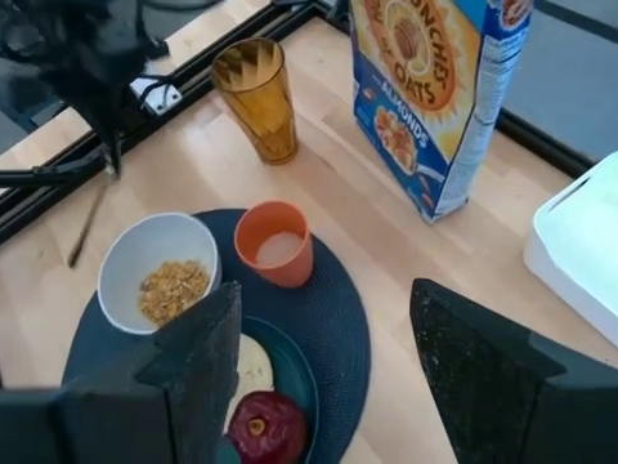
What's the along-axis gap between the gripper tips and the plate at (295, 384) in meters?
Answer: Something like 0.268 m.
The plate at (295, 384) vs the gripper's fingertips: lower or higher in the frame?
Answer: The plate at (295, 384) is lower in the frame.
